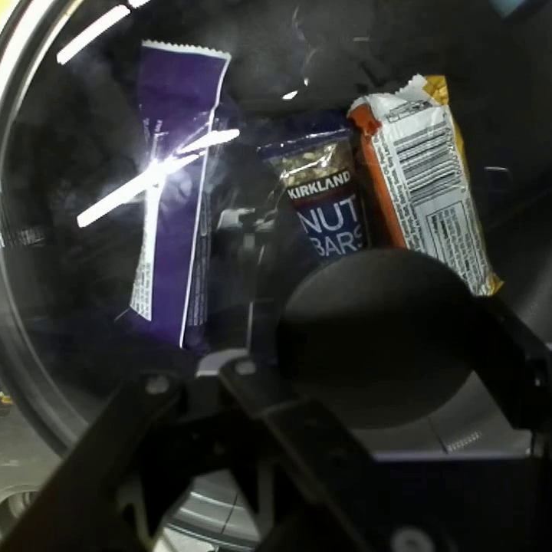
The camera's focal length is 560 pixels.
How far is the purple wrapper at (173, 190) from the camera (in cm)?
25.9
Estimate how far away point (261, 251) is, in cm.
27.9
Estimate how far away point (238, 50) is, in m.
0.24
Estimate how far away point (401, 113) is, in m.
0.24
